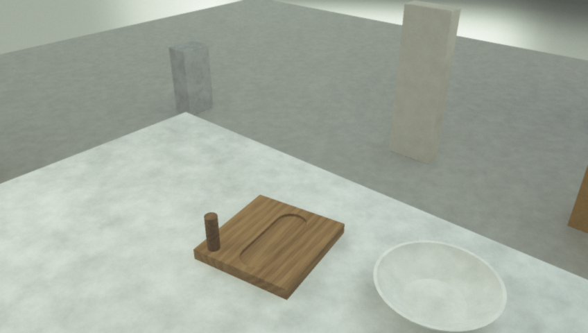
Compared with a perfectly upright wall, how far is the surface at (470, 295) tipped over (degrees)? 53°
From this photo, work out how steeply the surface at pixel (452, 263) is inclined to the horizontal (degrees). 42°
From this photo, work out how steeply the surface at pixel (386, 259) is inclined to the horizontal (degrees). 51°
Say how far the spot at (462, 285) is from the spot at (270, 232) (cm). 30 cm
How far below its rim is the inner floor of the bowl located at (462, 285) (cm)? 4 cm
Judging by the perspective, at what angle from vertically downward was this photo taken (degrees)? 60°
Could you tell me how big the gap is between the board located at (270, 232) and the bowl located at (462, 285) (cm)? 10 cm
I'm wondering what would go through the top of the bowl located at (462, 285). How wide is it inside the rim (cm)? 16 cm
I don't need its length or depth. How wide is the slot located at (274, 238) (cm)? 5 cm
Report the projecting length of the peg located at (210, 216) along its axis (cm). 6 cm
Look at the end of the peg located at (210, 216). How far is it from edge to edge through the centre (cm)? 2 cm
